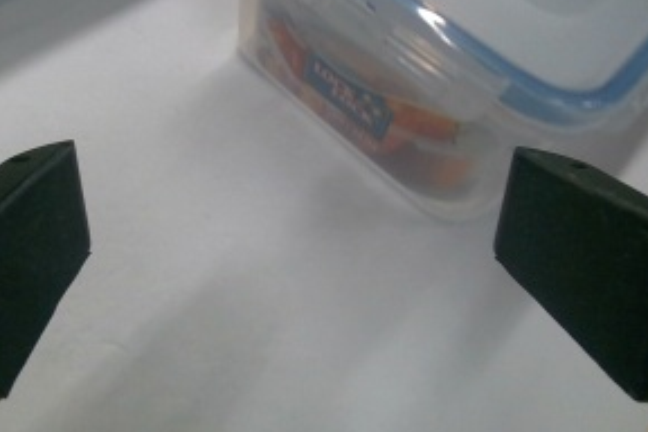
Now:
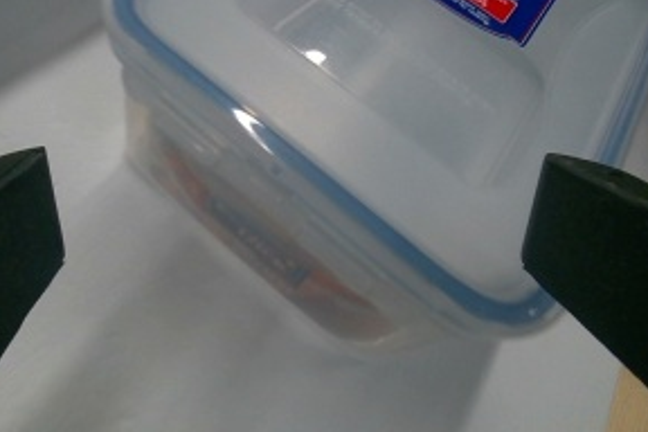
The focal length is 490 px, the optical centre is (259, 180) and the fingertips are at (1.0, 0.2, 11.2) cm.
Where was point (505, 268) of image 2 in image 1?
[578, 76]
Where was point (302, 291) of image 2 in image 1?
[386, 144]
